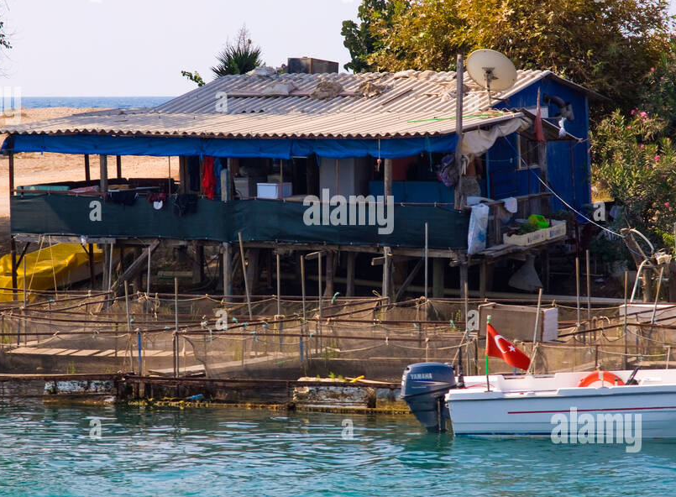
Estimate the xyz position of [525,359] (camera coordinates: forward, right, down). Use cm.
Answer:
(2064, 323, 192)

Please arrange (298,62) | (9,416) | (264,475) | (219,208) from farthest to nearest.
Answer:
(298,62)
(219,208)
(9,416)
(264,475)

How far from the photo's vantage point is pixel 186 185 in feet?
102

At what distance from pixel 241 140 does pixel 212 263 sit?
6.12 metres

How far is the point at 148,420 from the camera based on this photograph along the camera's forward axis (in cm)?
2257

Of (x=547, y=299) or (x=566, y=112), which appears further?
(x=566, y=112)

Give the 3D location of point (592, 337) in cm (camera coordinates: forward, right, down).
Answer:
(2203, 469, 163)

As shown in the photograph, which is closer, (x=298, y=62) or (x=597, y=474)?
(x=597, y=474)

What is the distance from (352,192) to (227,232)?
3.06 metres

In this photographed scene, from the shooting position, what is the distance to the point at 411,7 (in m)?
38.7

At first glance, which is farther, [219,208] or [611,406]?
[219,208]

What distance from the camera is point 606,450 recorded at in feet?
68.2

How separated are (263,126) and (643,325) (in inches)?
435

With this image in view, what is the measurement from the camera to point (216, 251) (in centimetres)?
3103

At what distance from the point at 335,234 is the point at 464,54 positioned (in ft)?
41.5

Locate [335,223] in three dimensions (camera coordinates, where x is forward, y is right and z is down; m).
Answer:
(26.77, -0.06, -0.55)

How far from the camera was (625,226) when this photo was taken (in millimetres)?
30173

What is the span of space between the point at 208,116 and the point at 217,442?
11907 mm

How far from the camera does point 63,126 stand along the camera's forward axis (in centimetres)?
2878

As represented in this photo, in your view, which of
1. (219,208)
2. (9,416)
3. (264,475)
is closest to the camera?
(264,475)

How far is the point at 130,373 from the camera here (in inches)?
923

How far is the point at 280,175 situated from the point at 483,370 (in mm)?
9086

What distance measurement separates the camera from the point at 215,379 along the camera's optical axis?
23109mm
